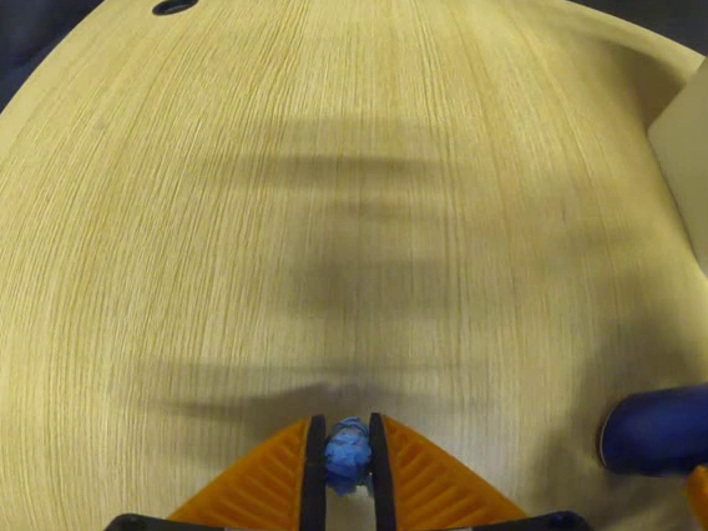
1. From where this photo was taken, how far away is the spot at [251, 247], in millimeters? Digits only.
208
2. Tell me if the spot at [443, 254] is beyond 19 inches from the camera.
no
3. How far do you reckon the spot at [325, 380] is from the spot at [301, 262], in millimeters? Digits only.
70
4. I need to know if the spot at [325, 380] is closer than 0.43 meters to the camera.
yes
